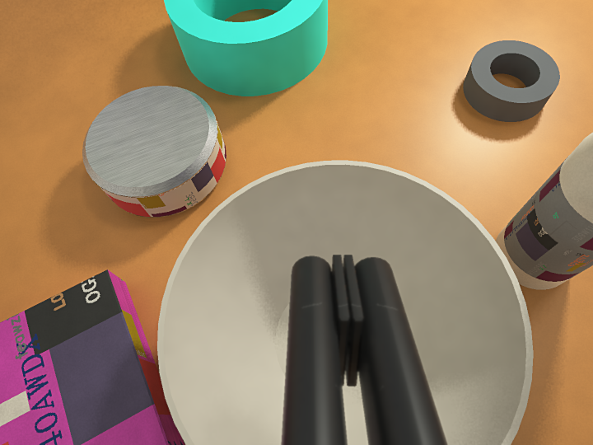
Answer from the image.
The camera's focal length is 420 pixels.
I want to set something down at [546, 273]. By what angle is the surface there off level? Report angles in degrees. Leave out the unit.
90
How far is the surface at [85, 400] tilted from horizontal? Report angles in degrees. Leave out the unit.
0
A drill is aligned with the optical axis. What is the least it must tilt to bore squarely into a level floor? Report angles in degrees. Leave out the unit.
26
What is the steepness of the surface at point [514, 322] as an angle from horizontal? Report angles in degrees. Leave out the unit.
74
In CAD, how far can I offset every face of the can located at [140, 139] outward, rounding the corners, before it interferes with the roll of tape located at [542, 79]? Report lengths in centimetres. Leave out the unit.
17.3
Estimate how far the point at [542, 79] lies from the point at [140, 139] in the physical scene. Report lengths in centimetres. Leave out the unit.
26.2
